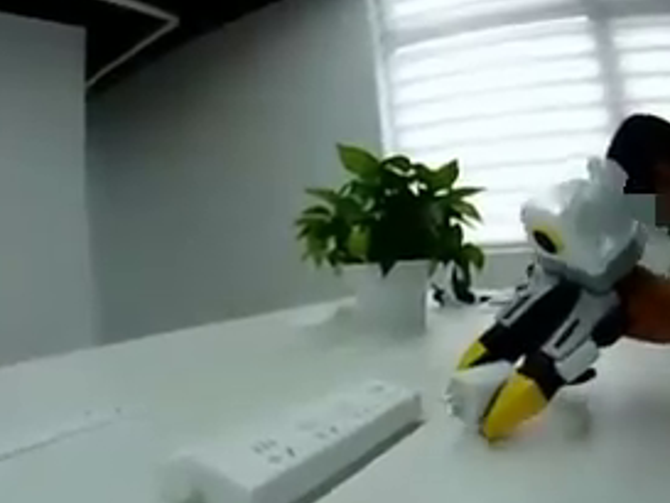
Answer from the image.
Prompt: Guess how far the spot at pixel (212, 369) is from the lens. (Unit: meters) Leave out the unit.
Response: 0.685

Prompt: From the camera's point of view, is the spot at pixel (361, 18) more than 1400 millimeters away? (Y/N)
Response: Y

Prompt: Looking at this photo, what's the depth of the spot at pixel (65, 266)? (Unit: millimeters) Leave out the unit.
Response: 2953

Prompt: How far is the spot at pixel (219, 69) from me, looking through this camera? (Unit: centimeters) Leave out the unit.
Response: 311.5

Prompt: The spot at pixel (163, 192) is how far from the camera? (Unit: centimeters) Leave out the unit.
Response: 337.1

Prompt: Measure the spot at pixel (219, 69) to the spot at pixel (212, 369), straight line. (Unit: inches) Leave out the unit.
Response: 111.1

